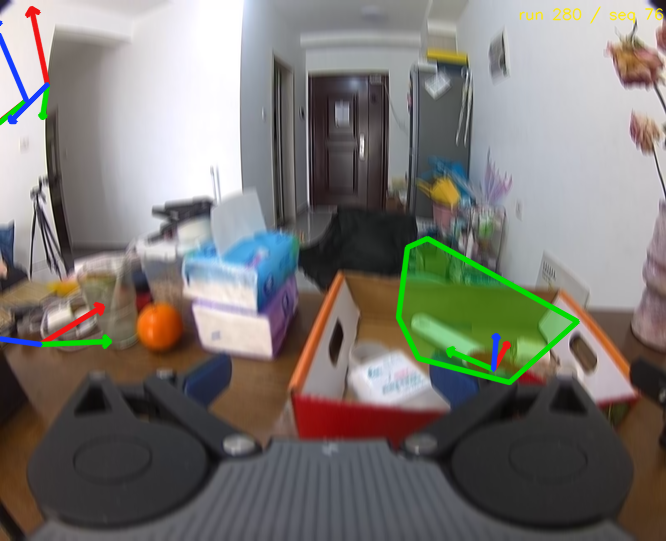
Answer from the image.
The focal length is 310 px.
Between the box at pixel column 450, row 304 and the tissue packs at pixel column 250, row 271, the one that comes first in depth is the tissue packs.
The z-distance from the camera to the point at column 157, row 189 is 2.560 m.
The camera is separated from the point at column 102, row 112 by 2.310 m.
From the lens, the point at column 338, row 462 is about 0.053 m away.
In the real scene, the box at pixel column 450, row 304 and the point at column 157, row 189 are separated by 2.966 m, point to point.
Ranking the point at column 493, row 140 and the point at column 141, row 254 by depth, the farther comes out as the point at column 493, row 140.
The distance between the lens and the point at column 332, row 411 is 0.204 m.
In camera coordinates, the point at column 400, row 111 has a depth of 3.798 m.
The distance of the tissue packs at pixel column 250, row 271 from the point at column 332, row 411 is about 0.166 m.
